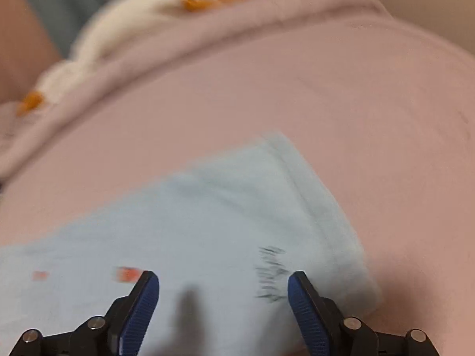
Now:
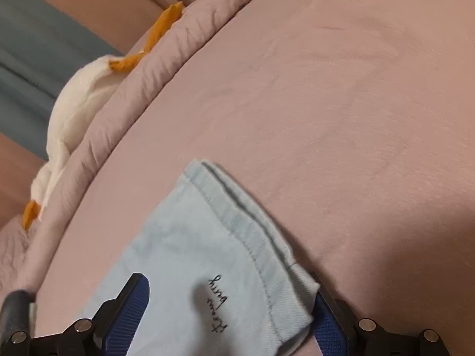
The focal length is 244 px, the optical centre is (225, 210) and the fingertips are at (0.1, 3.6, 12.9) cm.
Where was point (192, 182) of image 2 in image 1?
[276, 153]
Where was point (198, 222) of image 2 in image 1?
[274, 191]
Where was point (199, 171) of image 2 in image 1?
[289, 150]
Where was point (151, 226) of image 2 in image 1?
[206, 172]
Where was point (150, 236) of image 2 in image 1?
[200, 181]
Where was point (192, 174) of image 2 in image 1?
[279, 145]
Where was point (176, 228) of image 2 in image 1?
[243, 186]
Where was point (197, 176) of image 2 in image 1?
[285, 154]
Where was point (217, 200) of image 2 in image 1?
[305, 181]
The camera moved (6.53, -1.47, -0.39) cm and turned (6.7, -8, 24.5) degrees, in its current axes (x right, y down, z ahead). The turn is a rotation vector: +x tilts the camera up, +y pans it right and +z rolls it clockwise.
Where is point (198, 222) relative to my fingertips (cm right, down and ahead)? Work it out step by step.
Same point in image 1: (274, 191)
Lens distortion: small
Corrected for the turn = (274, 191) rotated by (-6.7, 8, -24.5) degrees = (302, 192)
Disparity in x = 302 - 198 = 104 px
Pixels from centre = 302 - 225 = 77 px
Depth = (focal length · move right - pixels from centre · move ahead) / disparity = (244 · 6.53 - 77 · (-0.39)) / 104 = (1593.32 - (-30.03)) / 104 = 1623.35 / 104 = 15.6 cm
Right of the camera = (x - centre x) · depth / focal length = (198 - 225) · 15.6 / 244 = -1.7 cm
Down from the camera = (y - centre y) · depth / focal length = (222 - 210) · 15.6 / 244 = 0.8 cm
Offset = (right, down, depth) - fingertips = (-1.7, 0.8, 15.6) - (0.1, 3.6, 12.9) = (-1.8, -2.8, 2.7) cm
Between the fingers? no
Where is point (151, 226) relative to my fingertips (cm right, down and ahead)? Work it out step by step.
Same point in image 1: (206, 172)
Lens distortion: small
Corrected for the turn = (206, 172) rotated by (-6.7, 8, -24.5) degrees = (231, 204)
Disparity in x = 231 - 151 = 80 px
Pixels from centre = 231 - 225 = 6 px
Depth = (focal length · move right - pixels from centre · move ahead) / disparity = (244 · 6.53 - 6 · (-0.39)) / 80 = (1593.32 - (-2.34)) / 80 = 1595.66 / 80 = 19.9 cm
Right of the camera ≈ -6.2 cm
Down from the camera ≈ 1.4 cm
Offset = (right, down, depth) - fingertips = (-6.2, 1.4, 19.9) - (0.1, 3.6, 12.9) = (-6.3, -2.2, 7.0) cm
Between the fingers? no
